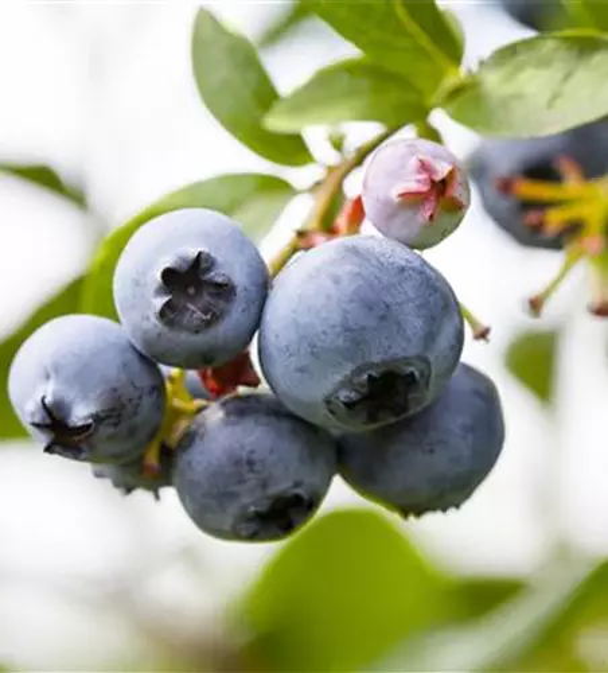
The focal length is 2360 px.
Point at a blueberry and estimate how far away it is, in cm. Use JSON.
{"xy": [358, 333], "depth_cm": 18.5}
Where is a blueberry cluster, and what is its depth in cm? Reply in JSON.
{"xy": [312, 366], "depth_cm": 18.6}
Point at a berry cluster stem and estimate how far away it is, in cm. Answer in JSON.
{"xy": [326, 198], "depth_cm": 20.4}
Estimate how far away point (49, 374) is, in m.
0.197
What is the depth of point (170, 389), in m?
0.205
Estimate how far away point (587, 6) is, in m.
0.208
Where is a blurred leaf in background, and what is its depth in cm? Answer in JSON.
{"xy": [207, 193], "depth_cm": 21.5}
